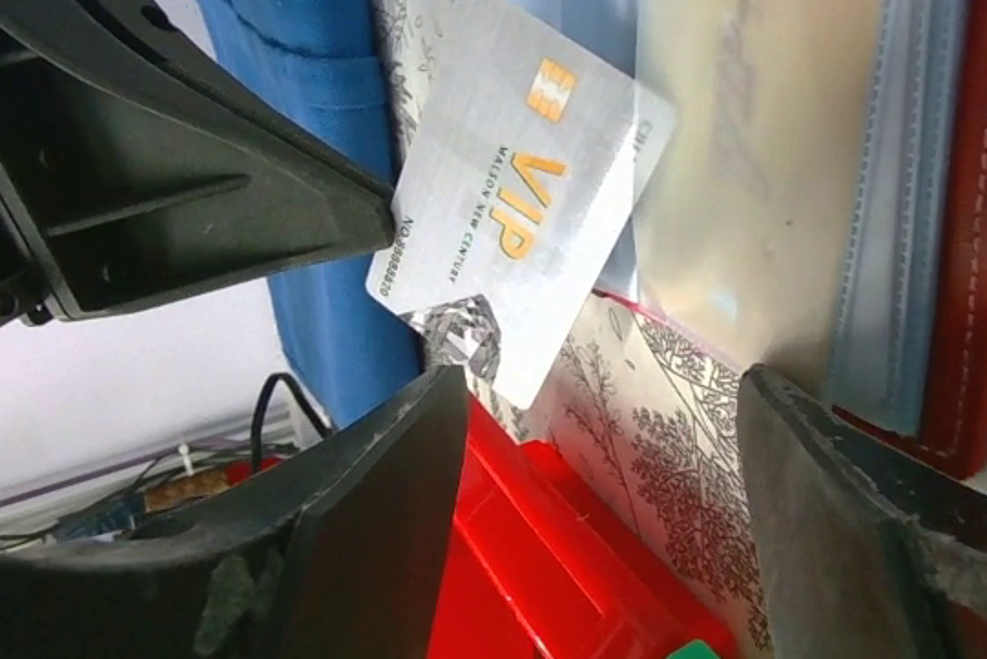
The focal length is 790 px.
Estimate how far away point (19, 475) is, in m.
0.72
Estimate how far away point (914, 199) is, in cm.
11.1
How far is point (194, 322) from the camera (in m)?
0.72
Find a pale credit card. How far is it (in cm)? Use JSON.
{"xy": [540, 141], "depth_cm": 16.6}
